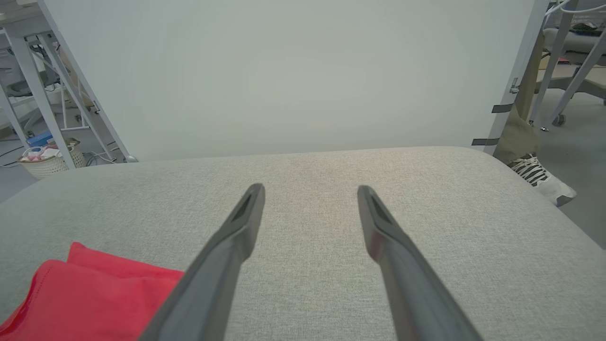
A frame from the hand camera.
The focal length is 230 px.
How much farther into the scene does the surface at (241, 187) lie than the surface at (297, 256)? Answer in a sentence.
The front-to-back separation from the surface at (297, 256) back to the surface at (241, 187) is 12.2 centimetres.

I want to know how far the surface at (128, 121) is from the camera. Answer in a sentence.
Measured from the camera, the surface at (128, 121) is 76.8 centimetres away.

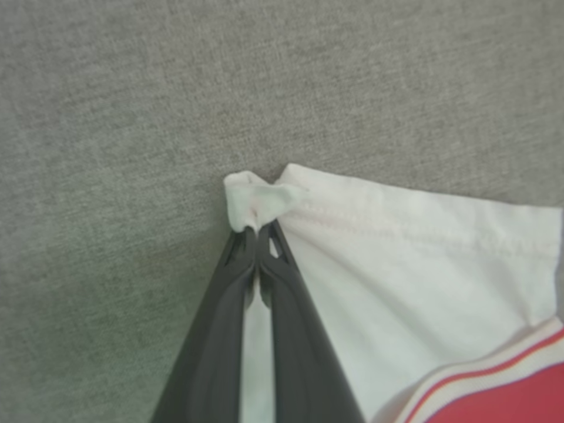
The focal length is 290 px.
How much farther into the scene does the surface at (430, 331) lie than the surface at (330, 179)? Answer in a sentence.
The front-to-back separation from the surface at (330, 179) back to the surface at (430, 331) is 2.0 centimetres.

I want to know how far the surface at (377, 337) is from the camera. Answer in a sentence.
Measured from the camera, the surface at (377, 337) is 11.1 centimetres away.

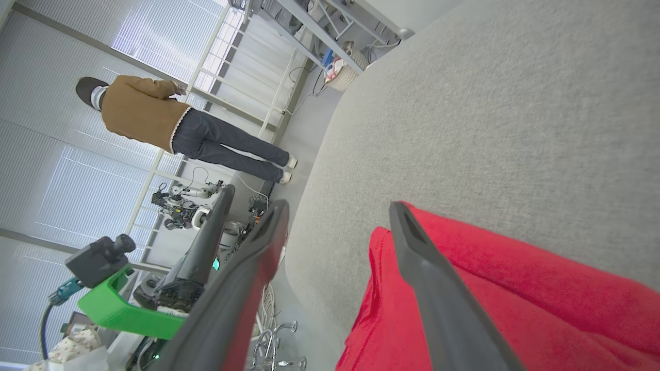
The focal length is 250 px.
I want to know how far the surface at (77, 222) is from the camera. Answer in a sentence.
Measured from the camera, the surface at (77, 222) is 226.4 centimetres away.

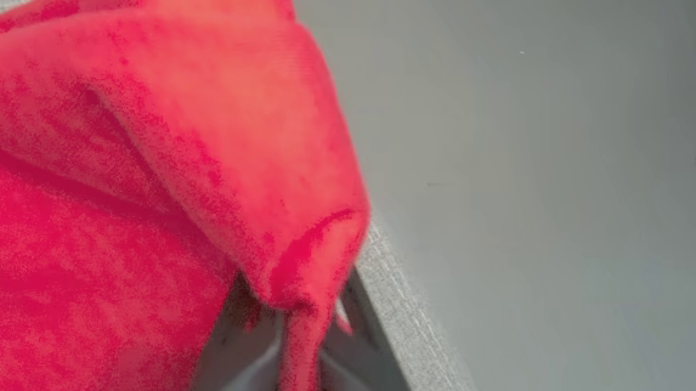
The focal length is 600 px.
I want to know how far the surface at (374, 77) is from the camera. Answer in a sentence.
Measured from the camera, the surface at (374, 77) is 79.1 centimetres away.

